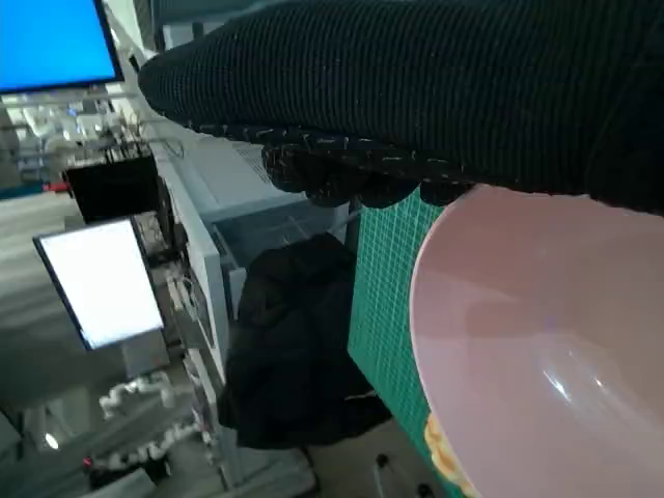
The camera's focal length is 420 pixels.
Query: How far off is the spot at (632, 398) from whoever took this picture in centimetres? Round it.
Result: 16 cm.
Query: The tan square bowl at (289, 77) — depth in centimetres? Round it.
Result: Not visible.
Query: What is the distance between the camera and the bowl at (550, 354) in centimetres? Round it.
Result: 18 cm.
